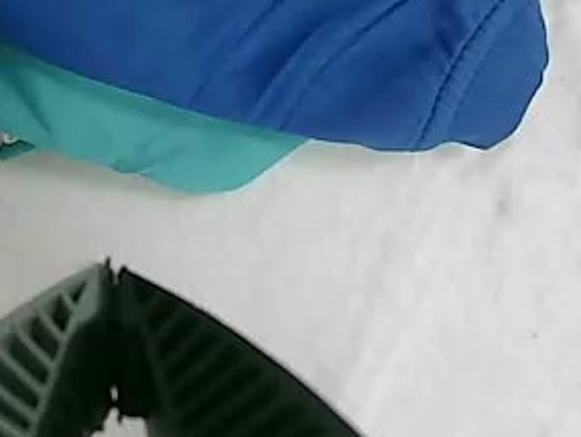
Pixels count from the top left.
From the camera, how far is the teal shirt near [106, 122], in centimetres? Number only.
25.9
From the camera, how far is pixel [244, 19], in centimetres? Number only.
24.9
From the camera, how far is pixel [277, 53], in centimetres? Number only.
25.3
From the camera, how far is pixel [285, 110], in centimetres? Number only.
25.8
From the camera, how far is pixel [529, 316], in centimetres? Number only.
28.0
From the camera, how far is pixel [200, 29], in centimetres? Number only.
24.7
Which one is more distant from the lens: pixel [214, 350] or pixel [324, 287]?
pixel [324, 287]
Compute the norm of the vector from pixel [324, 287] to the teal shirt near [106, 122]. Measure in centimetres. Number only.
8.3
